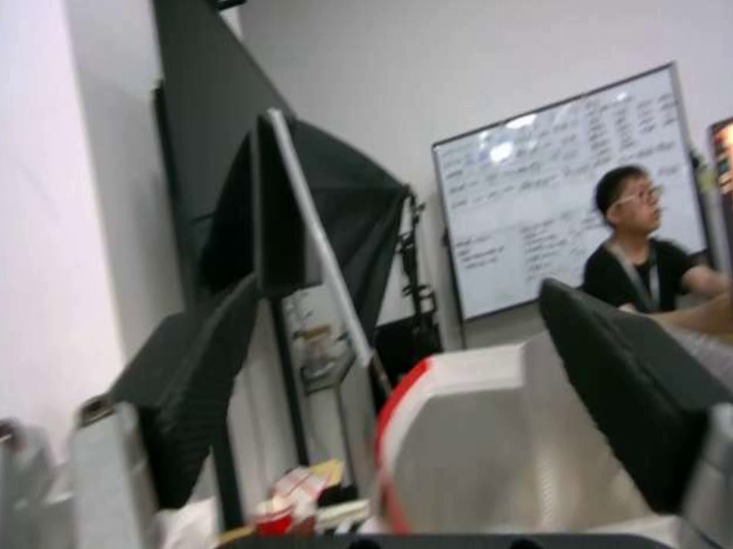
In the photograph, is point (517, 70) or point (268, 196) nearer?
point (268, 196)

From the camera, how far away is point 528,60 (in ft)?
8.01

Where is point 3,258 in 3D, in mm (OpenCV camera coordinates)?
(-630, -20, 647)

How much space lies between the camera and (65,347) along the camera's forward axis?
0.74 metres

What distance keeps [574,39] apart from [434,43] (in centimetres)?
89.5

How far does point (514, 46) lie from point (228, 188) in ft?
6.98

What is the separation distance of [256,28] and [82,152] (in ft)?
6.77

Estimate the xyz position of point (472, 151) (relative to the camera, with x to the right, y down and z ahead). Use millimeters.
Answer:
(661, -582, 2361)

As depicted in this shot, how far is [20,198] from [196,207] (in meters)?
0.33

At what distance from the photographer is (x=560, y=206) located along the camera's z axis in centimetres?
235.7

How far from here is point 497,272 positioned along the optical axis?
2.37 metres

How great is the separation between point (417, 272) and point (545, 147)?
99.4 cm

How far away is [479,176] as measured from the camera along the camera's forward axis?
236.0 centimetres

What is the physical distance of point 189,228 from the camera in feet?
2.92

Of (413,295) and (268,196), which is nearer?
(268,196)

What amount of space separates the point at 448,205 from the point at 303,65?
1214 mm

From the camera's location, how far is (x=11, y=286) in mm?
651

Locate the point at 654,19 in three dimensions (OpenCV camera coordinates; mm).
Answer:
(1846, -1226, 2394)

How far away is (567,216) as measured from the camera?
2.36 meters

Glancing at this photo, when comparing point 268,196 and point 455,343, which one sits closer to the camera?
point 268,196

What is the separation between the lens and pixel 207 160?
1.01 m
